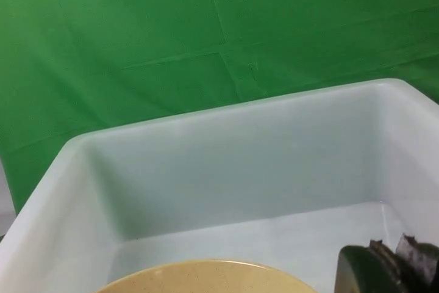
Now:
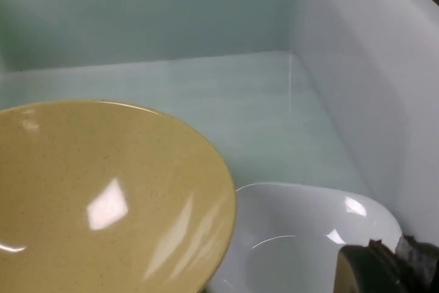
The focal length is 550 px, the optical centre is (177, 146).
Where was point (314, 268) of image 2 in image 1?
out of view
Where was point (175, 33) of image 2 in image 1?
[270, 194]
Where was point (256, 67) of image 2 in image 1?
[350, 218]
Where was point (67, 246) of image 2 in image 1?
out of view
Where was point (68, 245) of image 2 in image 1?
out of view
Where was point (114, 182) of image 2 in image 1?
out of view
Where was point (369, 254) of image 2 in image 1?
on the gripper
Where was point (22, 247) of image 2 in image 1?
out of view
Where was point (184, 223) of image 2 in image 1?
out of view
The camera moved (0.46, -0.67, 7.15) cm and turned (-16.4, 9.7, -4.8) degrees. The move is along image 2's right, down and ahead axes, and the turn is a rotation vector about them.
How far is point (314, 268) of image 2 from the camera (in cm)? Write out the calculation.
Match in image 1: out of view, so can't triangulate
Estimated depth ≈ 38.0 cm
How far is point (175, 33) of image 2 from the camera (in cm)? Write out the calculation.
Match in image 1: (270, 194)
Lens distortion: small
With the camera's turn undone = (270, 194) rotated by (16.4, -9.7, 4.8) degrees = (178, 39)
Disparity in y = 39 - 33 = 6 px, too small to triangulate
Estimated depth ≈ 62.5 cm
